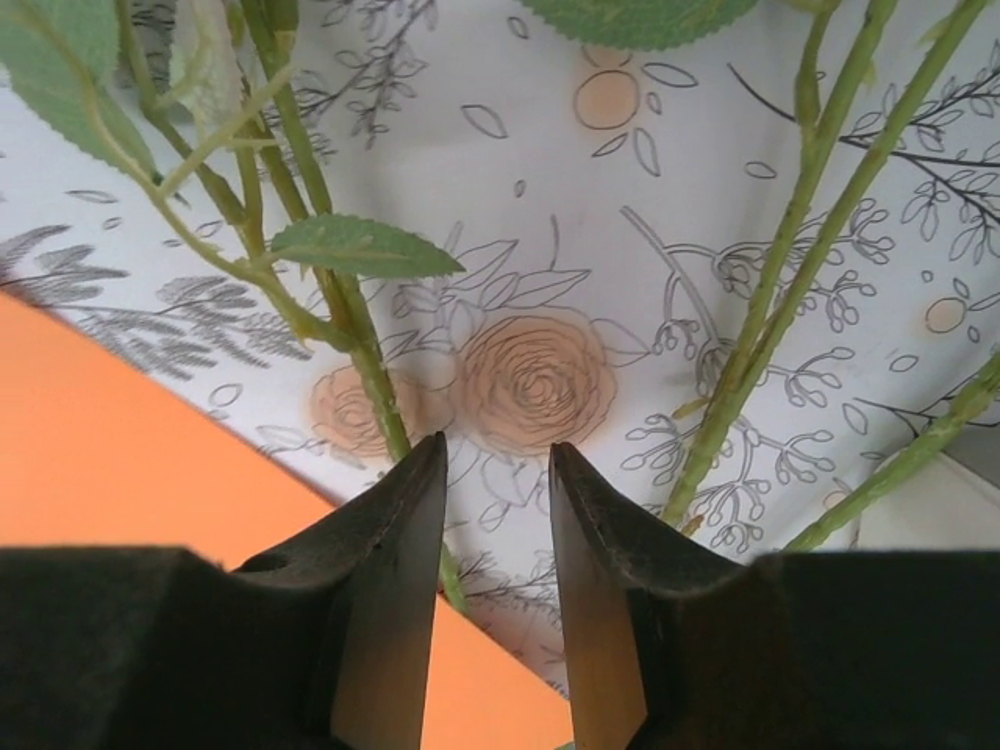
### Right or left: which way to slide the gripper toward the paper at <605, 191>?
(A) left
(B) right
(B)

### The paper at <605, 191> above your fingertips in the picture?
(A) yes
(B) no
(A)

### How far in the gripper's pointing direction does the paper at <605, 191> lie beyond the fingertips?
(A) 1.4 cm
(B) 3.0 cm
(B)

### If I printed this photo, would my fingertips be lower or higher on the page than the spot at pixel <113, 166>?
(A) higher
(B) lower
(B)

